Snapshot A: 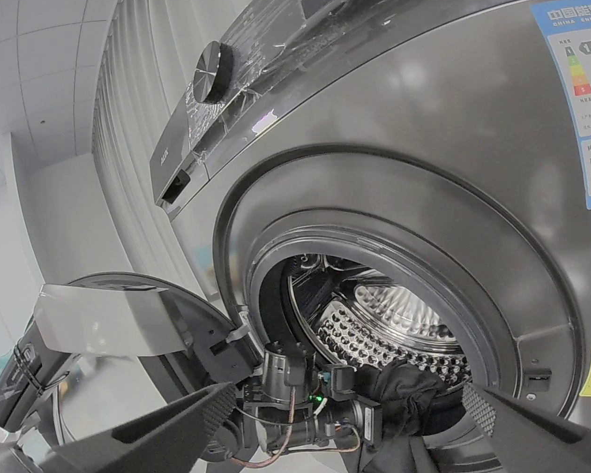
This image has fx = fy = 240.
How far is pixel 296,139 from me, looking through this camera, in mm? 184 mm
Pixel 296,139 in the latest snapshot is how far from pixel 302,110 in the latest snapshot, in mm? 23 mm
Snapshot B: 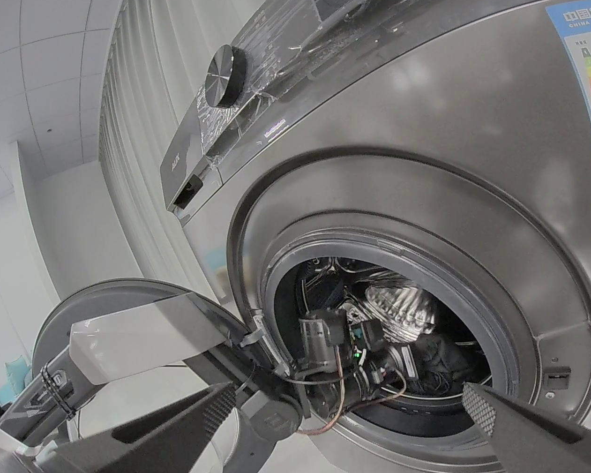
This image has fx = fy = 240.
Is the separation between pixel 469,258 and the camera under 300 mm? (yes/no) Yes
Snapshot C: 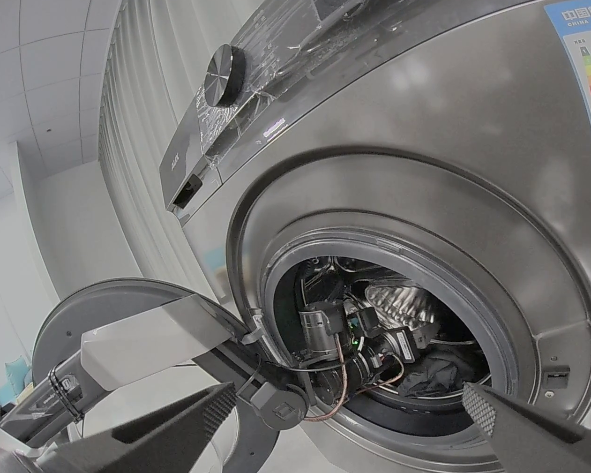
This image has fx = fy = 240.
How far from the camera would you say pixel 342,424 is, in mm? 346 mm
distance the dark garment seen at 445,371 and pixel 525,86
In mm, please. 409 mm
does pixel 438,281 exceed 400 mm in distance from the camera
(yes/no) No
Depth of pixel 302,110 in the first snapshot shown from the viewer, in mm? 169 mm
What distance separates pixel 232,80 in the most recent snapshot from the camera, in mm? 196 mm
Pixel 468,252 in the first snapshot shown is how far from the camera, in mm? 131 mm
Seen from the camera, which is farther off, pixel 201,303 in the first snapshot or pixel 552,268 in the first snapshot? Pixel 201,303 in the first snapshot
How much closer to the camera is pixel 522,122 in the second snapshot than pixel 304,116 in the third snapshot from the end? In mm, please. 85 mm
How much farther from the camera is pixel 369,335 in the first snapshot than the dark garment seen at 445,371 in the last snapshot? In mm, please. 235 mm
